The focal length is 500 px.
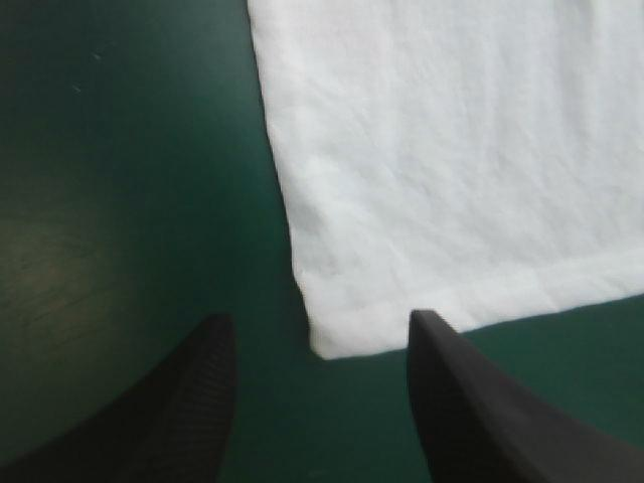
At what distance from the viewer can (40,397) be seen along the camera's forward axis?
0.599ft

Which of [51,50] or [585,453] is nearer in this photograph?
[585,453]

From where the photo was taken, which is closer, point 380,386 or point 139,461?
point 139,461

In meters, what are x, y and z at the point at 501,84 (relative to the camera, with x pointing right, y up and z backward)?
(0.071, 0.051, -0.193)

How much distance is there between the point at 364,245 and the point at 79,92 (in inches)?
4.51

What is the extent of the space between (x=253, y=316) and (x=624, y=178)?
161mm

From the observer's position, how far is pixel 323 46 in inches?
7.14

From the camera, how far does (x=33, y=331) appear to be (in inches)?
7.06

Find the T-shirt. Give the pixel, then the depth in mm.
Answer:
[453,151], 194 mm

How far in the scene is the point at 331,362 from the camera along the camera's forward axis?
19.8 cm

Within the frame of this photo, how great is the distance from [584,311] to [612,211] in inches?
1.70

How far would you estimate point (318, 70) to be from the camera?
0.182 meters

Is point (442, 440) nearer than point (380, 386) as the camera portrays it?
Yes

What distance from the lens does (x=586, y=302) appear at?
0.692 ft

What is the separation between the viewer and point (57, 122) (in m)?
0.171

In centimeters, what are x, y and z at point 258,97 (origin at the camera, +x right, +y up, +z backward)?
(-2.2, 4.3, -17.9)

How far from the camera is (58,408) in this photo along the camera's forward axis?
0.603 ft

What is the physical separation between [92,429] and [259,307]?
11.8cm
